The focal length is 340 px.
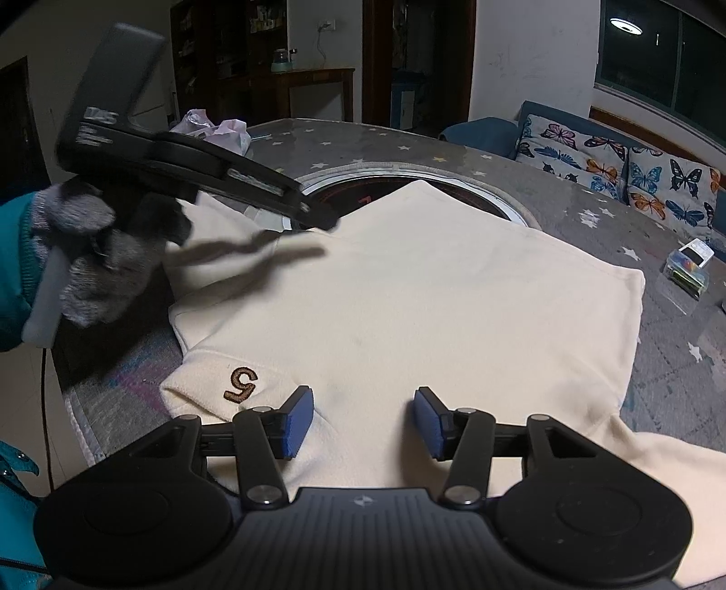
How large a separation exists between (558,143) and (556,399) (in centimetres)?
185.0

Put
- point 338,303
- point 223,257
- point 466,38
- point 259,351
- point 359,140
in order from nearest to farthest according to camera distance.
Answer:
1. point 259,351
2. point 338,303
3. point 223,257
4. point 359,140
5. point 466,38

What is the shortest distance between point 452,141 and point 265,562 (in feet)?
4.881

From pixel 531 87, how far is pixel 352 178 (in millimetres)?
1925

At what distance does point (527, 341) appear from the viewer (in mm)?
200

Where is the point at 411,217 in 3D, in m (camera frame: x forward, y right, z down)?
(0.326, 0.048, -0.096)

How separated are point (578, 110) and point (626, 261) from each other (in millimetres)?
1904

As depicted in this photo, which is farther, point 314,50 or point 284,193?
point 314,50

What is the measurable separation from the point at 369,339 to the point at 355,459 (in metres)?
0.078

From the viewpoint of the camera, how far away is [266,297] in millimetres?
230

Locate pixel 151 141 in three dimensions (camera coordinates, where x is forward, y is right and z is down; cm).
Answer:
(12.2, -10.1, -8.2)

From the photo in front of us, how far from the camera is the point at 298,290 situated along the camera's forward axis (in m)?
0.236

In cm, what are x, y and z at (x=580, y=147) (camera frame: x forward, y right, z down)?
(137.0, 116.2, -89.3)

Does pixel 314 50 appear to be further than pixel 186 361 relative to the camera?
Yes

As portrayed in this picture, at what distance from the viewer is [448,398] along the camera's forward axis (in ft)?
0.559

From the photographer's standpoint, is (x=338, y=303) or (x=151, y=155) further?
(x=338, y=303)

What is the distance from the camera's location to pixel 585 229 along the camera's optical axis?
34.1 cm

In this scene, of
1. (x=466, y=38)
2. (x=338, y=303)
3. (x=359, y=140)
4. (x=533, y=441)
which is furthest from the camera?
(x=466, y=38)

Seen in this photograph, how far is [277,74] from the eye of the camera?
173.8cm

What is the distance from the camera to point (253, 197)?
161 mm

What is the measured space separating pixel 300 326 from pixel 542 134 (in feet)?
6.266

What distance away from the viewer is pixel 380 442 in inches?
5.99

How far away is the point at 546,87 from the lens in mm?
1468
